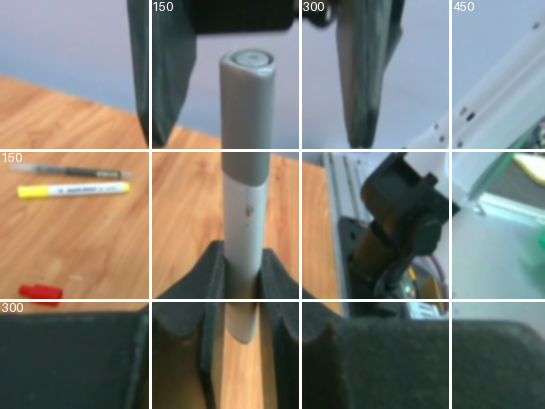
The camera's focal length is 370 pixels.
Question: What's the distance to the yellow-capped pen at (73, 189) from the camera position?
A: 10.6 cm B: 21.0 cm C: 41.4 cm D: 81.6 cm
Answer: C

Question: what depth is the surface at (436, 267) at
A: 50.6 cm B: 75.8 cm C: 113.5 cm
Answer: A

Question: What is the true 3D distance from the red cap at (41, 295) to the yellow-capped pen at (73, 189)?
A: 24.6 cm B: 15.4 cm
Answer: B

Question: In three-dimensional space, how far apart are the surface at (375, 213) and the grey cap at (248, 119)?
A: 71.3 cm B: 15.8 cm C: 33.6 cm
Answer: C

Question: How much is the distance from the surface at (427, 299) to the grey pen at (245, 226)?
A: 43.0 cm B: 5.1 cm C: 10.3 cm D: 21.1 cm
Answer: A

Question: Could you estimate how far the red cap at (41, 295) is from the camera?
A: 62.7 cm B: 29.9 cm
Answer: B

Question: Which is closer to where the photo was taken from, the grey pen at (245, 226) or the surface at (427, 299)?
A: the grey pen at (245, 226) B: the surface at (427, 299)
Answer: A

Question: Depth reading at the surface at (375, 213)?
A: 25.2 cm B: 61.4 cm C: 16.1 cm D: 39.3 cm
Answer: D

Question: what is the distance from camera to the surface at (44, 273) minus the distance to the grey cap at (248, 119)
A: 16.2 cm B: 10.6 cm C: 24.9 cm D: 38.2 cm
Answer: C

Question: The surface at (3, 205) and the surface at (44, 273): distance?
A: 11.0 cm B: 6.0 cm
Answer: A

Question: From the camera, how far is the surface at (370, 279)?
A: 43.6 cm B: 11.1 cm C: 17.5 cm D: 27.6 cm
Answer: A

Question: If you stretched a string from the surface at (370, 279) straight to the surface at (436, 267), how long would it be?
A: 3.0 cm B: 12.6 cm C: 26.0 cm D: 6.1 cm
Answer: B

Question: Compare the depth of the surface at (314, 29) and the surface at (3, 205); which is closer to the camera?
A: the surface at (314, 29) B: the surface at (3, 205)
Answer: B

